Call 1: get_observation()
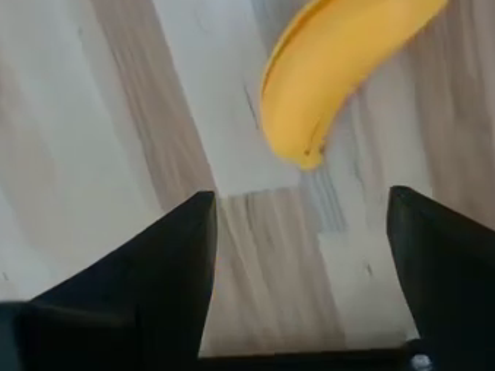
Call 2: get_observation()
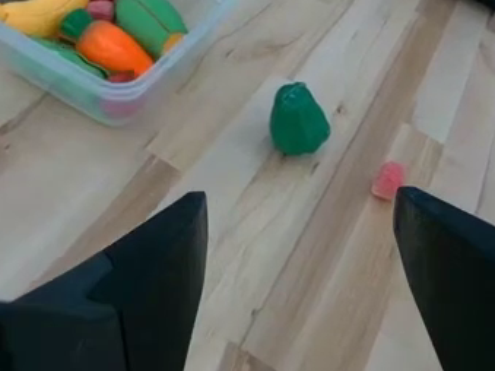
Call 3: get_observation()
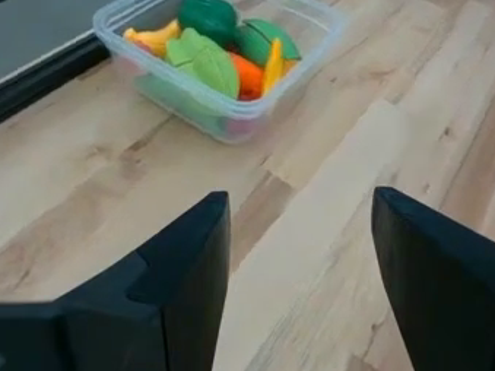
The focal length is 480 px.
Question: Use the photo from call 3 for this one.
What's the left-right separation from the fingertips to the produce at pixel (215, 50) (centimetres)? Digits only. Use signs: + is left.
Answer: +4.4

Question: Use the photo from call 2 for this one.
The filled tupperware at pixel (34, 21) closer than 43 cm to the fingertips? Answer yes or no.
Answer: Yes.

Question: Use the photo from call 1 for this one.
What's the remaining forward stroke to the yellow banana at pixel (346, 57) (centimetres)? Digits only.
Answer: 7.9

